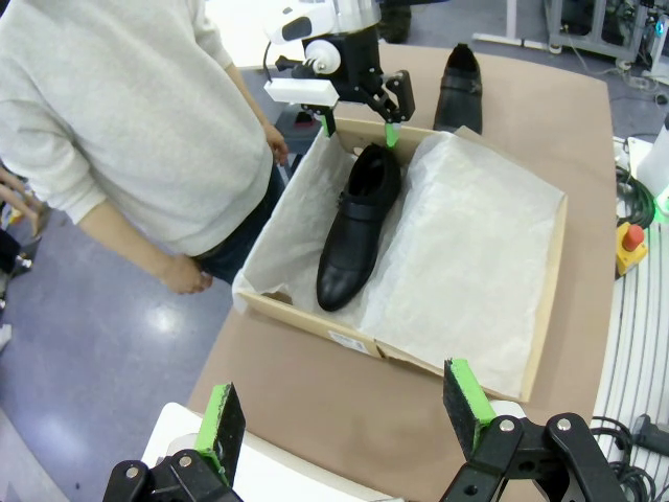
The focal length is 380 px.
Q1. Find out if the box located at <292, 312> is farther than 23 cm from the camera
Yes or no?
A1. Yes

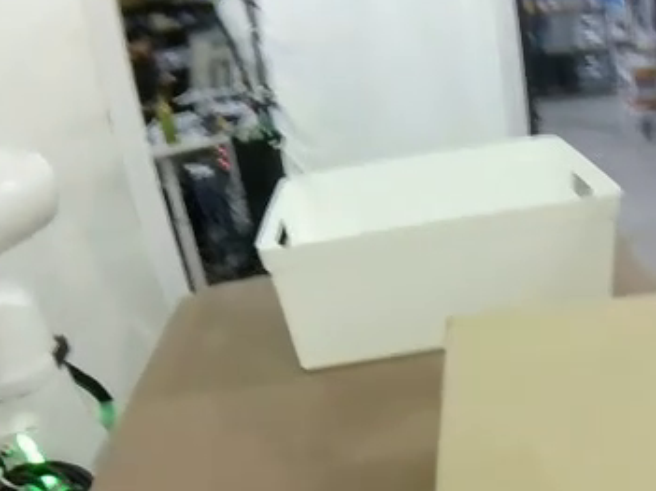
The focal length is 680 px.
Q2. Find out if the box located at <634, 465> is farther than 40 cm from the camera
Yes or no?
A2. No

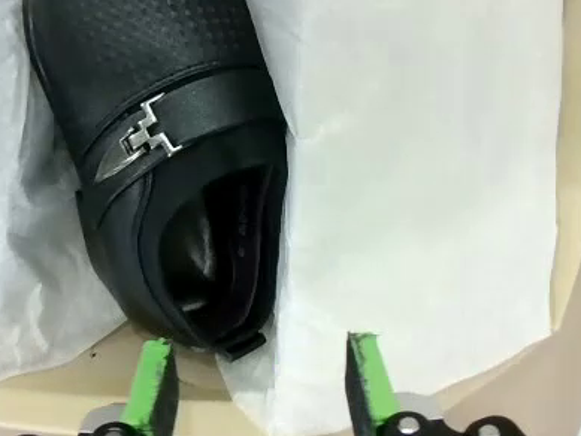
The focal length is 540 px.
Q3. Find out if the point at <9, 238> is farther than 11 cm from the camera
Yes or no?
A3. Yes

